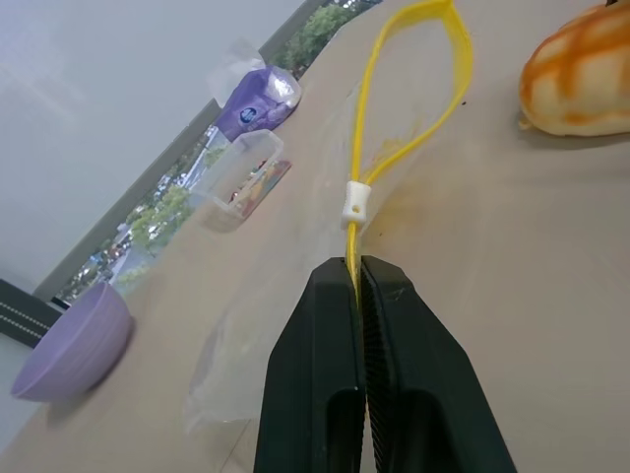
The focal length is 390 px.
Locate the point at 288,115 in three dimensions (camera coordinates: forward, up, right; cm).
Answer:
(51.8, 16.2, -3.6)

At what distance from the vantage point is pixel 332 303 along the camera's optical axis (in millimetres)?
74

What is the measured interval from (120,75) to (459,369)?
69.2cm

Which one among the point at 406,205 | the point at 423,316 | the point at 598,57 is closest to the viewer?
the point at 423,316

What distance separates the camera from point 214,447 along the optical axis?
0.636 feet

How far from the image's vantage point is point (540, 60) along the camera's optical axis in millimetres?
184

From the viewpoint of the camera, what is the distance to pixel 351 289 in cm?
7.7

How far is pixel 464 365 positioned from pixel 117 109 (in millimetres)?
680

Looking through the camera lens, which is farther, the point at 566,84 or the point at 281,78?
the point at 281,78

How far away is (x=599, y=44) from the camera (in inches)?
6.27

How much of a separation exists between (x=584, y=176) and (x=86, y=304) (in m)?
0.427

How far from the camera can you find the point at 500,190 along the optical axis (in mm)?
189

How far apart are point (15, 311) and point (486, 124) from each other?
1.969ft

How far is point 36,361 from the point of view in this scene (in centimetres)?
36.0

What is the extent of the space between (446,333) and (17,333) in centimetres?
61.5

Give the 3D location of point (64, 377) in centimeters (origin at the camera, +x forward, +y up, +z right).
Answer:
(31.4, -11.6, -20.6)

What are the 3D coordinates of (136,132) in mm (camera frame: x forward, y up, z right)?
(630, 171, -293)

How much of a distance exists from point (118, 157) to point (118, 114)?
0.066 meters

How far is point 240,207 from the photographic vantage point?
0.394 metres

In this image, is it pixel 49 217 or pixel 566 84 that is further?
pixel 49 217

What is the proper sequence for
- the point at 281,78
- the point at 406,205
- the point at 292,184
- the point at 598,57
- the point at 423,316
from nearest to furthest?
the point at 423,316 < the point at 598,57 < the point at 406,205 < the point at 292,184 < the point at 281,78

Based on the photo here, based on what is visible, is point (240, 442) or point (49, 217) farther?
point (49, 217)

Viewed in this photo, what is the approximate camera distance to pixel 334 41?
64.9 centimetres
